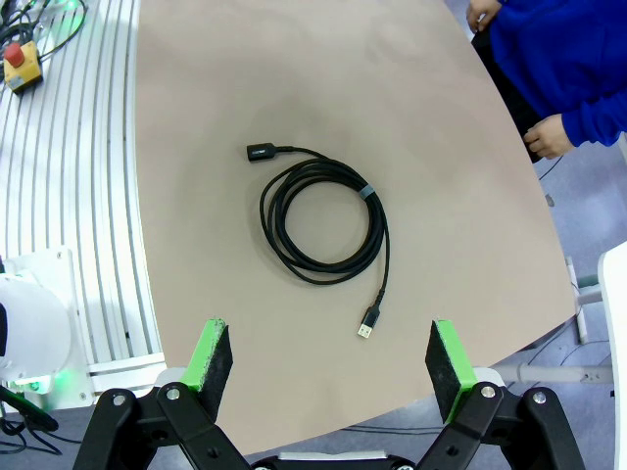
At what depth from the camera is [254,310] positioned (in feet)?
1.198

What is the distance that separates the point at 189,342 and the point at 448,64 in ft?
1.912

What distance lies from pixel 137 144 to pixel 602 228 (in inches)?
101.44

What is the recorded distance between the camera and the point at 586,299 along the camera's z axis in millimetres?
1420

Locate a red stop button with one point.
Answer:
(21, 65)

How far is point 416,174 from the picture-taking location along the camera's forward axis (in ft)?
1.498

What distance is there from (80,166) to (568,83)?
37.17 inches

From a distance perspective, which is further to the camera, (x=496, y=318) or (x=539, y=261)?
(x=539, y=261)

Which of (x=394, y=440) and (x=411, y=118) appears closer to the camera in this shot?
(x=411, y=118)

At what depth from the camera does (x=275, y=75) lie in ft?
1.467

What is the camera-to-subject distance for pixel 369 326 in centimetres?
38.2

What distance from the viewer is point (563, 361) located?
142.2cm

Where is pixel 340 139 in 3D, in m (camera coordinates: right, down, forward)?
(0.031, -0.131, 0.442)

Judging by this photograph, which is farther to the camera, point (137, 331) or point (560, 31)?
point (560, 31)

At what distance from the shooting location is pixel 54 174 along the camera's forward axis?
480 mm

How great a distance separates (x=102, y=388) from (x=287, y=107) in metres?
0.474

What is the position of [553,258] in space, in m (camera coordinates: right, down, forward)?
(0.382, 0.026, 0.486)

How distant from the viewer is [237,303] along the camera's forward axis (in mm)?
363
